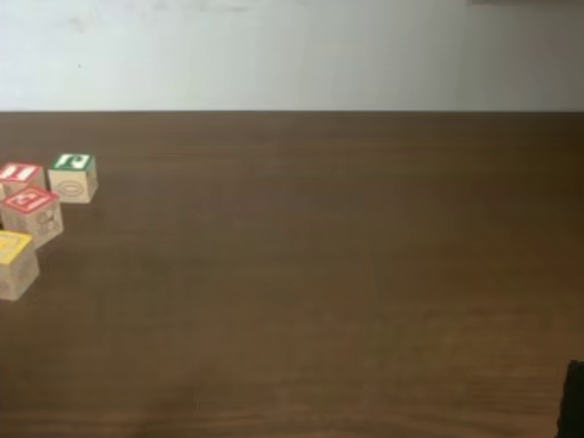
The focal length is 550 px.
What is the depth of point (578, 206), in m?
0.489
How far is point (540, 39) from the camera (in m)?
0.635
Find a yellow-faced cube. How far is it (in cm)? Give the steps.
Position in the image: (4, 267)
Edges: (2, 231), (2, 297)
Size in pixels = 297 - 231 = 66 px
Actual size ≈ 4.2 cm
Distance = focal length × actual size / size in pixels = 550 × 4.2 / 66 = 35.0 cm
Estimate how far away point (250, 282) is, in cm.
37.7
